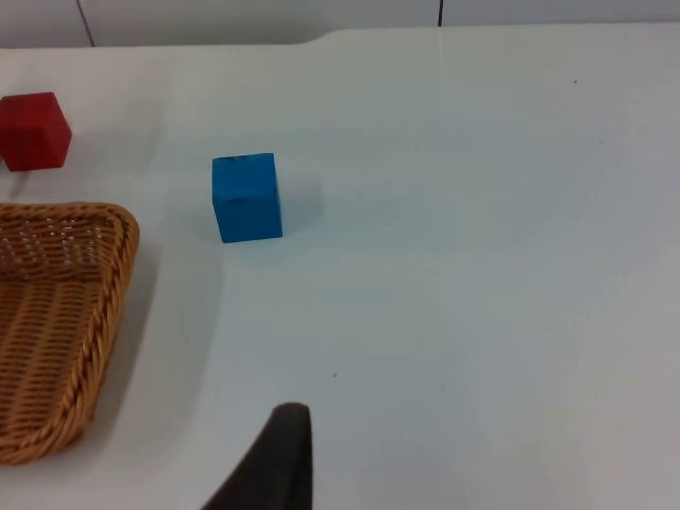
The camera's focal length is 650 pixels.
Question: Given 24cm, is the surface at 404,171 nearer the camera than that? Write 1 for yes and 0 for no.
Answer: 0

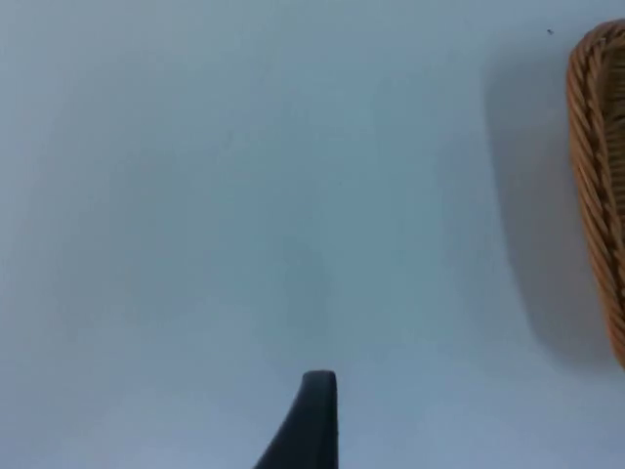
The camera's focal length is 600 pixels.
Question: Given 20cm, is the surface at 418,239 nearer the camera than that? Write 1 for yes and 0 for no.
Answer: 0

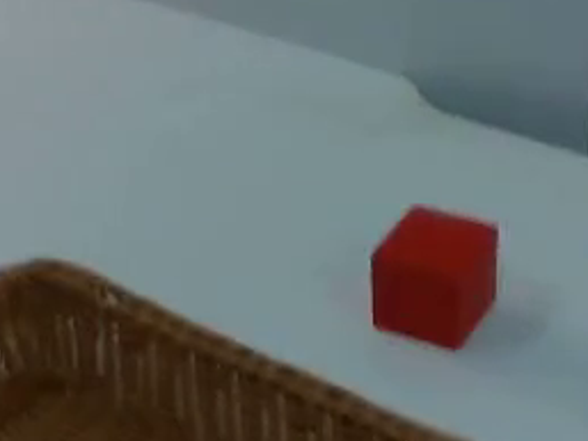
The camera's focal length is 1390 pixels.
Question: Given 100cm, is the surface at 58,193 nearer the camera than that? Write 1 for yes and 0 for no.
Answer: 1

